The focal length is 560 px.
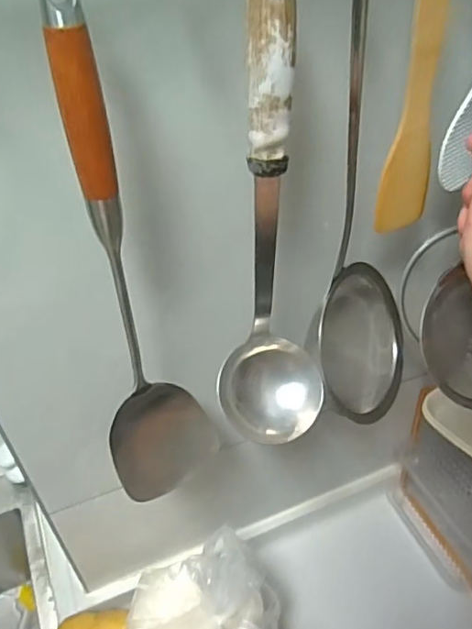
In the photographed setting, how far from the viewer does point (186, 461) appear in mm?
491

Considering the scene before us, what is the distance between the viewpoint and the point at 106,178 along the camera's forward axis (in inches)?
14.03

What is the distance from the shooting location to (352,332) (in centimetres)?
59.6

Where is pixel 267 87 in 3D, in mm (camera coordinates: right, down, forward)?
(20, -134, 358)

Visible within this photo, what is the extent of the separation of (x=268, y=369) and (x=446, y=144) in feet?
0.760

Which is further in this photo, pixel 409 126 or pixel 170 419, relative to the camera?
pixel 170 419

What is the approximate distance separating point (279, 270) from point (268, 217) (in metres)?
0.124

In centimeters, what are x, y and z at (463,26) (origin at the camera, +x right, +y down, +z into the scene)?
(17.0, -21.0, 43.8)

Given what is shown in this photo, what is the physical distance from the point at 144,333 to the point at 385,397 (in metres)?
0.252

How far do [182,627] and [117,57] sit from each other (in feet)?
1.721

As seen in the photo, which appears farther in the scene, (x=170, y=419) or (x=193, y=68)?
(x=170, y=419)

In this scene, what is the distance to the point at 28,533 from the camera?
0.793m

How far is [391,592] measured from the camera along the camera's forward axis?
0.697m

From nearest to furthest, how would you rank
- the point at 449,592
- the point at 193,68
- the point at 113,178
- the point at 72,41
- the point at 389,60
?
the point at 72,41, the point at 113,178, the point at 193,68, the point at 389,60, the point at 449,592

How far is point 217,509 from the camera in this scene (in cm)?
71.3

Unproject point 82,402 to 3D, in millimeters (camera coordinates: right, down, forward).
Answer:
(-148, 87, 547)

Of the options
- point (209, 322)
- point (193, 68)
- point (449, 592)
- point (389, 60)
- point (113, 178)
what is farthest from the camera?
point (449, 592)

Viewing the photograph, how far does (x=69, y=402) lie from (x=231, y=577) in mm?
242

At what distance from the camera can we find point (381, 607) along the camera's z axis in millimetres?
688

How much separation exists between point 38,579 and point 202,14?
27.78 inches

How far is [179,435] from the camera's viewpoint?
0.488m

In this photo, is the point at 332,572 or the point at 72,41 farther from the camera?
the point at 332,572

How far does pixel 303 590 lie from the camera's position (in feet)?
2.330
